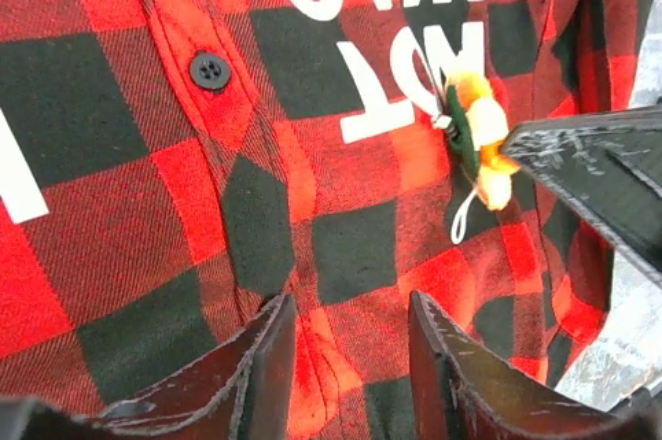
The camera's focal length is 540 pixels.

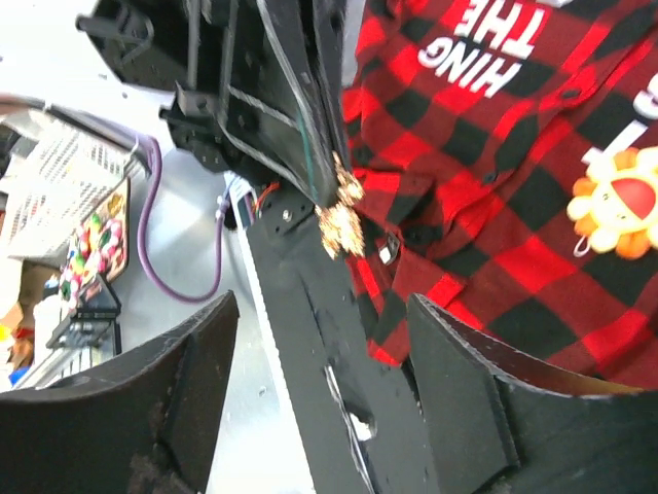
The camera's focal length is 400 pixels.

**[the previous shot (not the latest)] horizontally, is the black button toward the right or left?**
left

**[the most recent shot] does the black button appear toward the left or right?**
right

